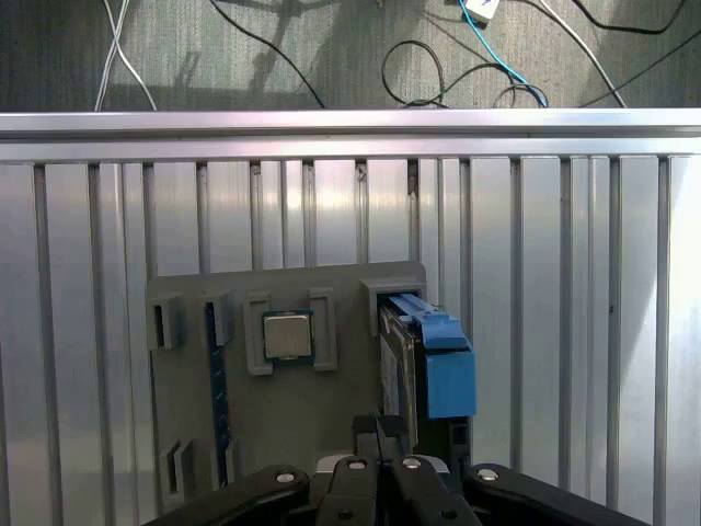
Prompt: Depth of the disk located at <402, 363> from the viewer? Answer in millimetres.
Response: 202

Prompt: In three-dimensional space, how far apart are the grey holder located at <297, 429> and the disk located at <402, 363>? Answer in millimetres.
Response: 159

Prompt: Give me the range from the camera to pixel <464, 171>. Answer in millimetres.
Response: 338

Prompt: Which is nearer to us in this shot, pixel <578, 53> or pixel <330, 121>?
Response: pixel <330, 121>

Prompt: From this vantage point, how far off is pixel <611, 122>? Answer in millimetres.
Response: 333

